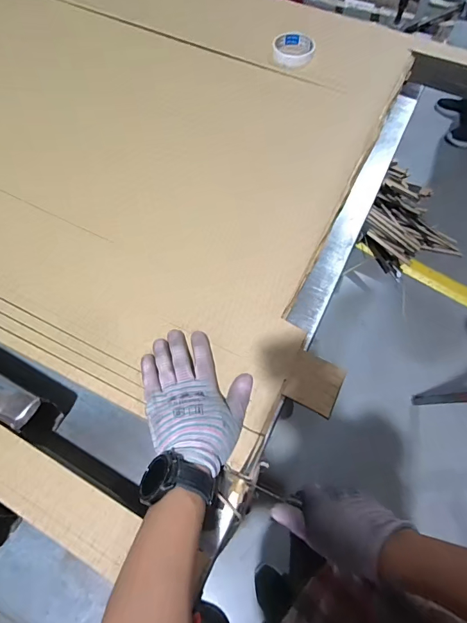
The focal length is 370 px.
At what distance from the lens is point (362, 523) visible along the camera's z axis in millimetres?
356

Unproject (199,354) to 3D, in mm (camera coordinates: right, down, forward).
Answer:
(-40, 51, 435)

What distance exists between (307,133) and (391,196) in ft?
3.644

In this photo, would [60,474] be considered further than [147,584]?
Yes

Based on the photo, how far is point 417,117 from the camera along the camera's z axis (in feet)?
6.570

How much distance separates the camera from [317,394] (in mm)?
491

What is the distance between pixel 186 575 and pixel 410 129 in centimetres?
240.8

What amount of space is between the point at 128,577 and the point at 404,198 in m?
1.754

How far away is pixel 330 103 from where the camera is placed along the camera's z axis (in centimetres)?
72.4

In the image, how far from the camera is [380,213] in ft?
5.385

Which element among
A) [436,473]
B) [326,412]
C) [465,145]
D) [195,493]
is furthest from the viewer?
[465,145]

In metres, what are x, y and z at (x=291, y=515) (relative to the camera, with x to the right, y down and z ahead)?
(0.063, 0.221, 0.398)

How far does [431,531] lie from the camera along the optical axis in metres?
1.121

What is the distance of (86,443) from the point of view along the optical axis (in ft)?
1.551

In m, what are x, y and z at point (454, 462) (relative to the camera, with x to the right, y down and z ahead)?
(0.731, 0.500, 1.209)

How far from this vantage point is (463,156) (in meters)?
1.953

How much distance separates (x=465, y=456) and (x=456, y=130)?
162.6 centimetres

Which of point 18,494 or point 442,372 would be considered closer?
point 18,494

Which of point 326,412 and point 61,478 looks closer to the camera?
point 61,478

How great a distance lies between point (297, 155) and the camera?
67.0 cm

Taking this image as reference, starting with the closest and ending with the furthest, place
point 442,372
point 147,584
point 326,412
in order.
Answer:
1. point 147,584
2. point 326,412
3. point 442,372

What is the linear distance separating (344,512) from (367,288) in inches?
51.01

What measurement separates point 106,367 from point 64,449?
0.413 feet
